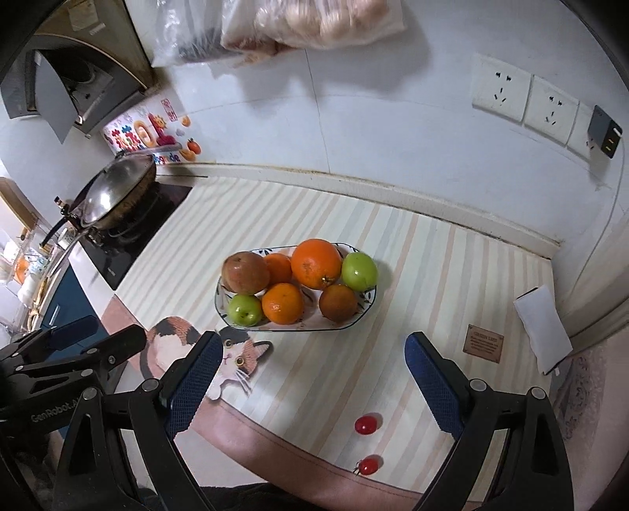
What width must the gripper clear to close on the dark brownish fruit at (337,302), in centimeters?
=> 5.4 centimeters
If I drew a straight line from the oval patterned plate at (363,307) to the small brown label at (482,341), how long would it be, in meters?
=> 0.210 meters
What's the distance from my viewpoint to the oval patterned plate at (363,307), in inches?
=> 14.0 inches
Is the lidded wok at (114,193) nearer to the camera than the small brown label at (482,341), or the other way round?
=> the small brown label
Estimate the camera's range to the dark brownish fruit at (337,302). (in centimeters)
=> 33.3 centimeters
